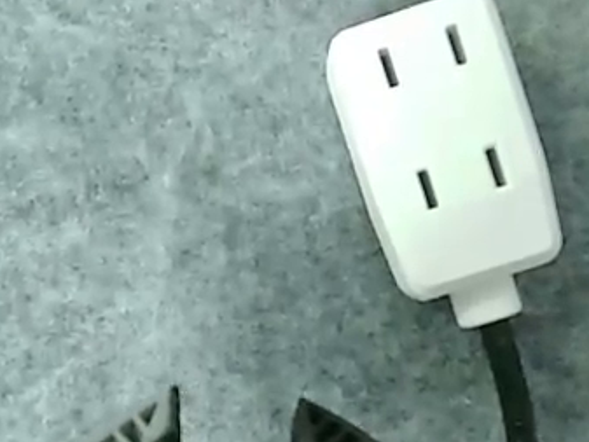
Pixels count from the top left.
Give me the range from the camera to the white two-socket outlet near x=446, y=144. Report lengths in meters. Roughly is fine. 0.13m
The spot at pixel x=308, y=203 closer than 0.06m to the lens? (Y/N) N
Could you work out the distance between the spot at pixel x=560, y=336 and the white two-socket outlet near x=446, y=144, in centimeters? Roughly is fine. 4cm
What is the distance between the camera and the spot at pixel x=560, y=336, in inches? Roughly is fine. 6in
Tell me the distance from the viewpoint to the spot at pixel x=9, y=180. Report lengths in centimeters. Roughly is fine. 14cm
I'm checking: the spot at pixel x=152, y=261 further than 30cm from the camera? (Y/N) N
